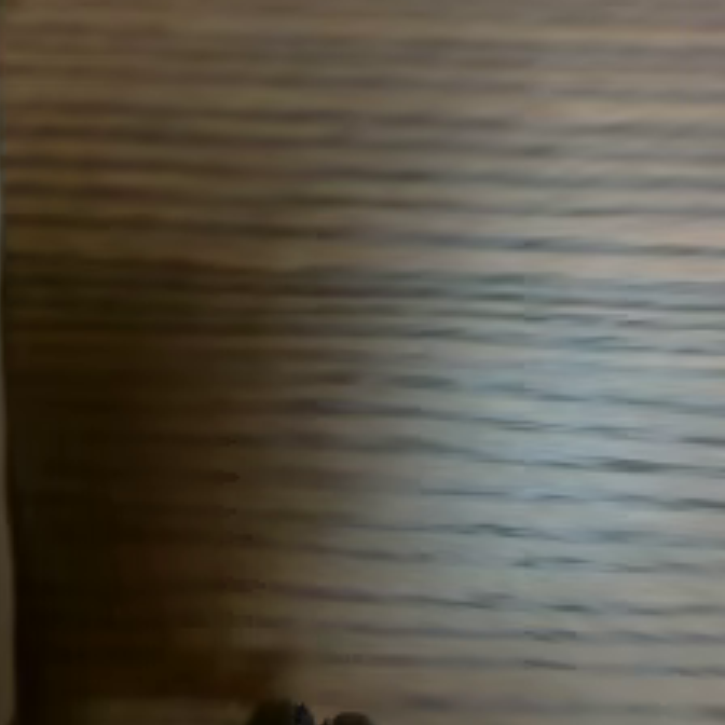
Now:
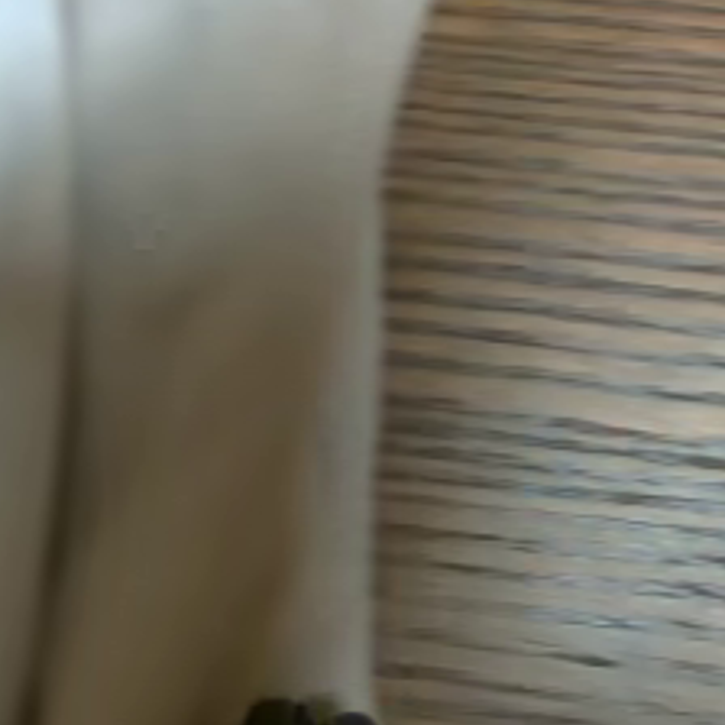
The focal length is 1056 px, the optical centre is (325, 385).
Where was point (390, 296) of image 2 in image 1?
[13, 163]
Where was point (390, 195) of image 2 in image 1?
[9, 71]
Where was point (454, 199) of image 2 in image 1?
[66, 69]
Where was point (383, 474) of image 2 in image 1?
[16, 324]
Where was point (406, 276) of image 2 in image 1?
[26, 144]
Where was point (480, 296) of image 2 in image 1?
[93, 156]
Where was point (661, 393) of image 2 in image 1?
[259, 232]
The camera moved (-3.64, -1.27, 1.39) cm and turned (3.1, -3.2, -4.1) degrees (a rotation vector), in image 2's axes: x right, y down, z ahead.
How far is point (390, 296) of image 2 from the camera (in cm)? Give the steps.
Match in image 1: (13, 163)
Lens distortion: small
With the camera's turn undone = (13, 163) rotated by (-3.1, 3.2, 4.1) degrees = (93, 206)
Shift in x = 93 - 390 = -297 px
Pixels from centre = 93 - 325 = -232 px
Depth = (focal length × move right - pixels from centre × move ahead) / shift = (1056 × (-3.64) - (-232) × 1.39) / (-297) = (-3843.84 - (-322.48)) / (-297) = -3521.36 / (-297) = 11.9 cm
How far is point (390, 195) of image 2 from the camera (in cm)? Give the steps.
Match in image 1: (9, 71)
Lens distortion: small
With the camera's turn undone = (9, 71) rotated by (-3.1, 3.2, 4.1) degrees = (97, 117)
Shift in x = 97 - 390 = -293 px
Pixels from centre = 97 - 325 = -228 px
Depth = (focal length × move right - pixels from centre × move ahead) / shift = (1056 × (-3.64) - (-228) × 1.39) / (-293) = (-3843.84 - (-316.92)) / (-293) = -3526.92 / (-293) = 12.0 cm
